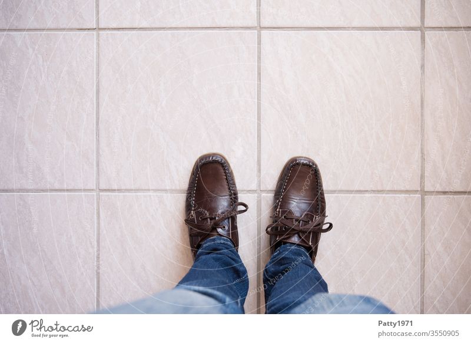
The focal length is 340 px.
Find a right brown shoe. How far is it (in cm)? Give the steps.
Pixel: (299, 206)
Edges: (297, 244), (301, 157)
Size in the image = √((301 - 297)² + (244 - 157)²) = 87 px
True size ≈ 17.0 cm
Depth = focal length · true size / size in the image = 340 · 17.0 / 87 = 66.4 cm
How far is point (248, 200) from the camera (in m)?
0.680
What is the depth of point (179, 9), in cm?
66.9
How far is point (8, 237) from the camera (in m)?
0.692
